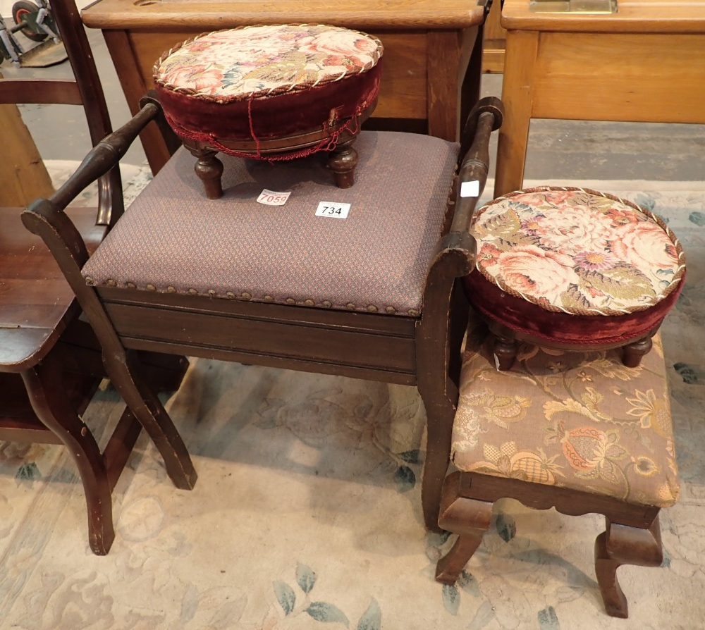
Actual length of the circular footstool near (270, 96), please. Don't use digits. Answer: twenty-seven centimetres
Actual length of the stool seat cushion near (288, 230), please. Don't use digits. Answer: forty-seven centimetres
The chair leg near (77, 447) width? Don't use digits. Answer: four centimetres
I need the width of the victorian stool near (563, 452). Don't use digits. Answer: thirty-one centimetres
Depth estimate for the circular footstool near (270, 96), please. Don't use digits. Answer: one hundred thirteen centimetres
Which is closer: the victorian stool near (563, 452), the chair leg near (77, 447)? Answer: the victorian stool
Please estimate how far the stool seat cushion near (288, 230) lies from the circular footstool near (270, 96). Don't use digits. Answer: eighteen centimetres
